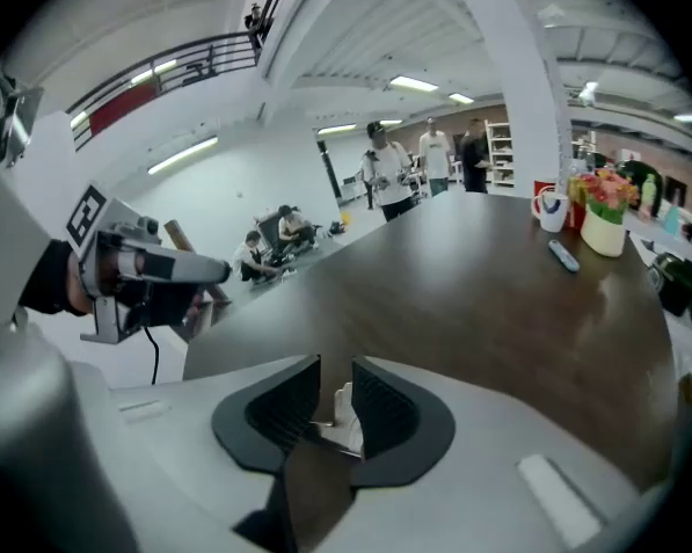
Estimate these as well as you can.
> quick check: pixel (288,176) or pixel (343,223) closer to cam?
Pixel (288,176)
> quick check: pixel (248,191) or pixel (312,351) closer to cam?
Pixel (312,351)
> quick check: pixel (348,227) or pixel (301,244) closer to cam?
Pixel (301,244)
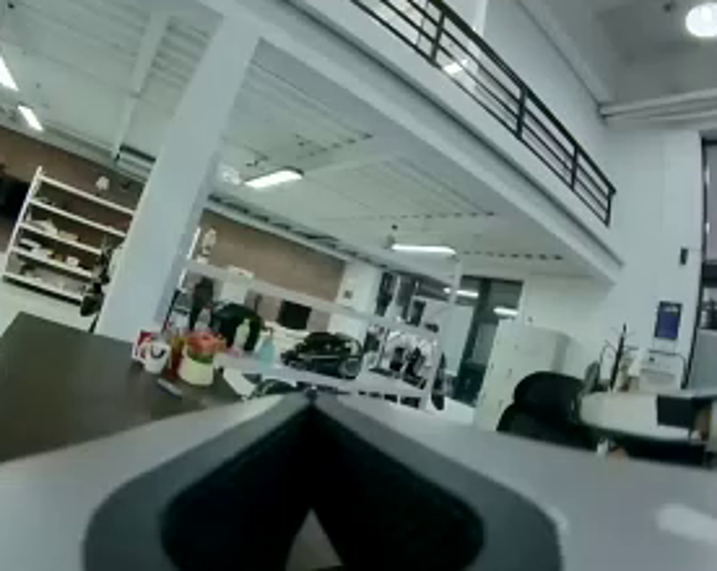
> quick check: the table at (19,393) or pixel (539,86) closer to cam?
The table at (19,393)
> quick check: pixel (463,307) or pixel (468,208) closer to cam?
Pixel (468,208)
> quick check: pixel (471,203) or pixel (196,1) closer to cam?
Pixel (196,1)
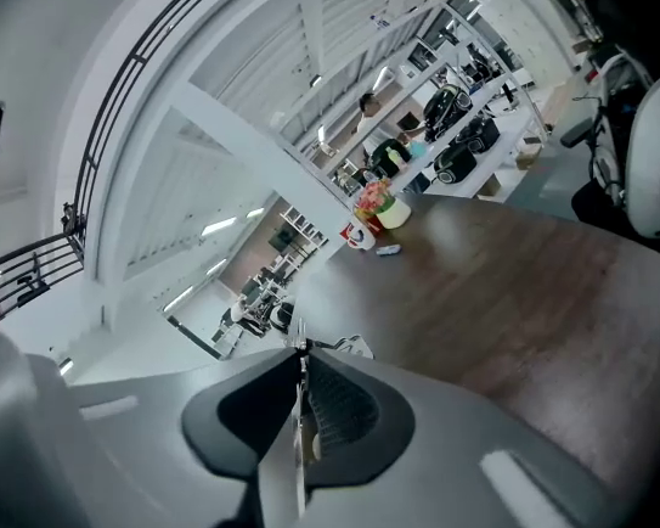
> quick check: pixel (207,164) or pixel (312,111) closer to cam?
Pixel (312,111)
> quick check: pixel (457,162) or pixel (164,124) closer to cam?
Pixel (164,124)
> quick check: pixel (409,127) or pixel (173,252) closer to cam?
Pixel (173,252)
